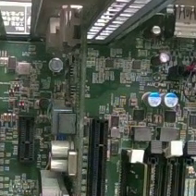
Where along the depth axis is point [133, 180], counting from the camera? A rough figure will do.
202 millimetres
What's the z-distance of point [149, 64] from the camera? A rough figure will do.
220 millimetres
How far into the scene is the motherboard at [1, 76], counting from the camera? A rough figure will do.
202 millimetres
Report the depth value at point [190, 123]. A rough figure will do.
223 millimetres
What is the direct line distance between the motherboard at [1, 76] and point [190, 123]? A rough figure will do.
113 millimetres
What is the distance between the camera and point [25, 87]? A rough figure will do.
205 millimetres
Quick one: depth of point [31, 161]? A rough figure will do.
203 millimetres
